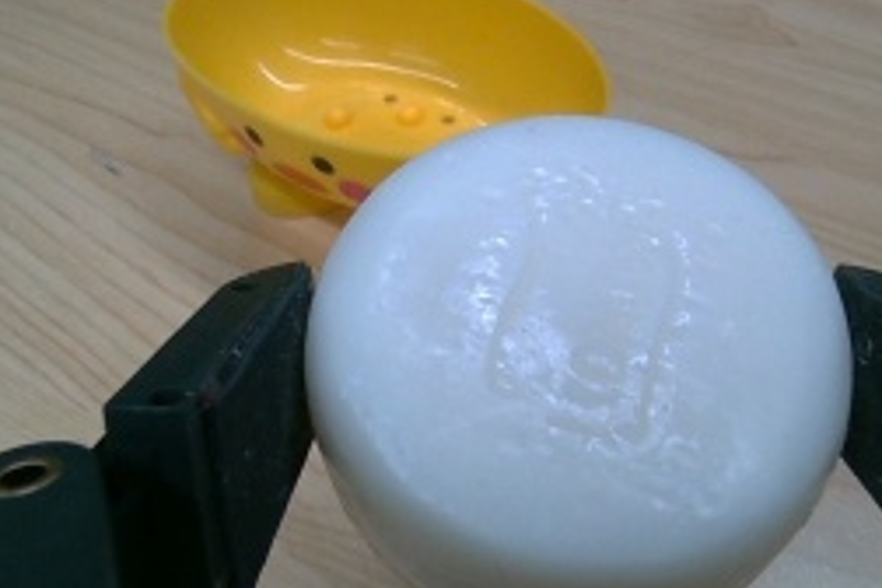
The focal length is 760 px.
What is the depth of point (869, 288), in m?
0.088
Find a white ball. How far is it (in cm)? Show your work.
Pixel: (582, 365)
Opposite edges: (386, 183), (765, 562)
Size in the image = sqrt((765 - 386)^2 + (562 - 183)^2) = 536 px
True size: about 5.7 cm
Depth = focal length * true size / size in the image = 760 * 5.7 / 536 = 8.1 cm
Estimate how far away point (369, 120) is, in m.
0.220
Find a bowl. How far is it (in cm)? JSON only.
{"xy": [355, 50], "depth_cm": 23.5}
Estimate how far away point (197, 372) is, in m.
0.068
